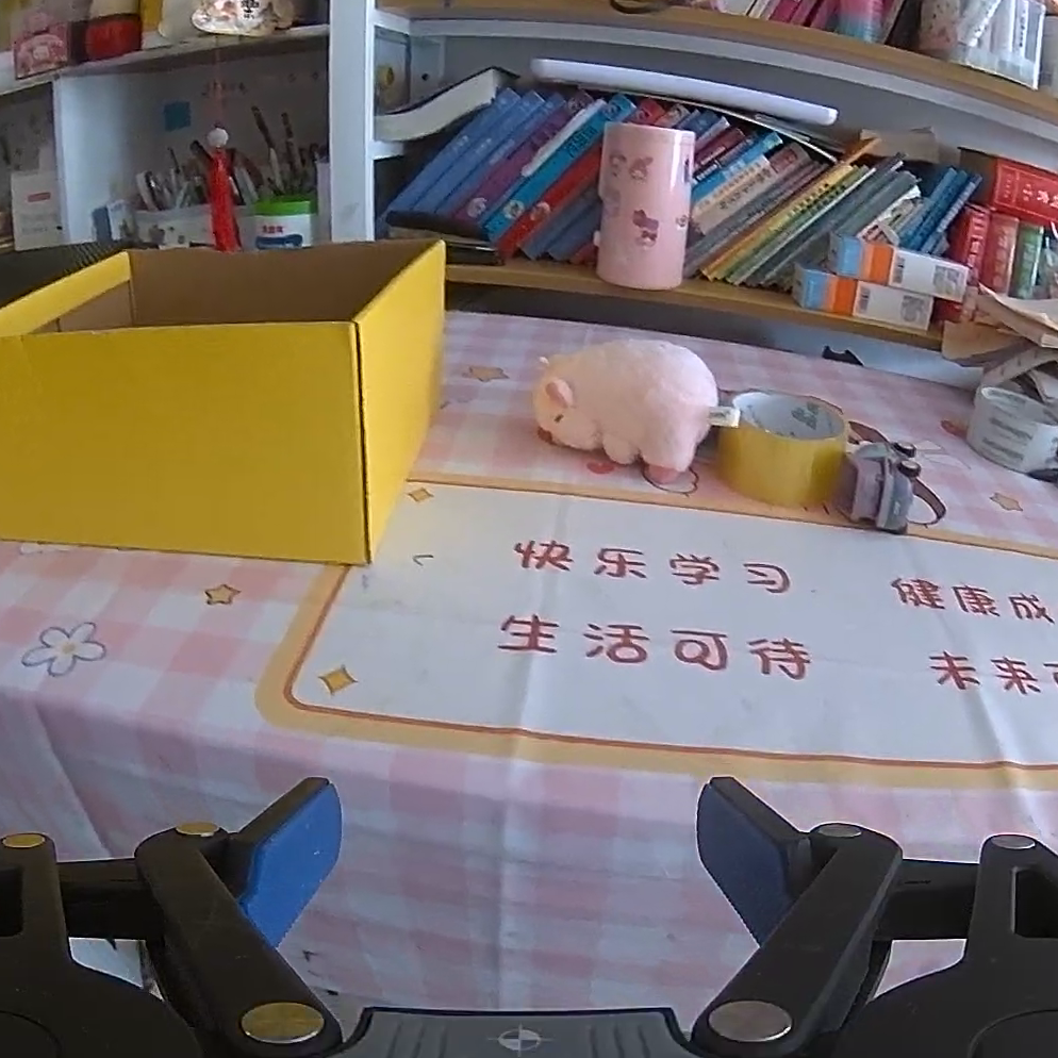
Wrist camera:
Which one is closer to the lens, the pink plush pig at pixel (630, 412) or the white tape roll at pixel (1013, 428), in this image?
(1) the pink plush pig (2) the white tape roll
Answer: 1
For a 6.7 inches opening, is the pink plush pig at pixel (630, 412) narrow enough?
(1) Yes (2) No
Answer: 1
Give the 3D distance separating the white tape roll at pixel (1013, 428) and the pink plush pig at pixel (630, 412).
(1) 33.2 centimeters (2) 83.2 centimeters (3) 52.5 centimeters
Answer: 1
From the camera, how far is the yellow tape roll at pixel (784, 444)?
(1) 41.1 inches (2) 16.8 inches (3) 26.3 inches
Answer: 2
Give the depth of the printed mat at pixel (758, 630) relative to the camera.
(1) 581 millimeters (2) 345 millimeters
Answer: 2
